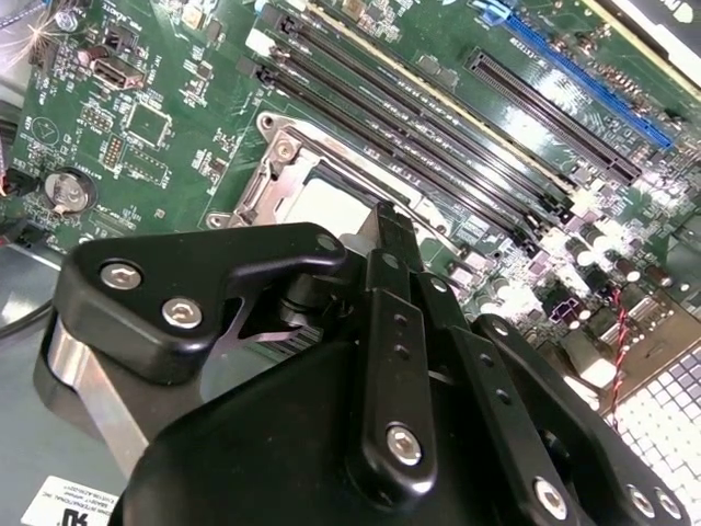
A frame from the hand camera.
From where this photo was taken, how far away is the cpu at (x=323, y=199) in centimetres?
I'd say 19.6 centimeters.

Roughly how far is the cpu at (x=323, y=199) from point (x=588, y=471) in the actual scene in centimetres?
Roughly 14.3 centimeters in a straight line.

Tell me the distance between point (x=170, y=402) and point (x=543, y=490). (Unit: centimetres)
roughly 6.0 centimeters

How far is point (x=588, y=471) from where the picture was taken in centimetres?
8.6 centimeters or so.

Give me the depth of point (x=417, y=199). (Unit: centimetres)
That's 20.1 centimeters.

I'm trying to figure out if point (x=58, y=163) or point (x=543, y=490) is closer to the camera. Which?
The nearer one is point (x=543, y=490).

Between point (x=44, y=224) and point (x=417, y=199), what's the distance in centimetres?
Somewhere around 18.7 centimeters.

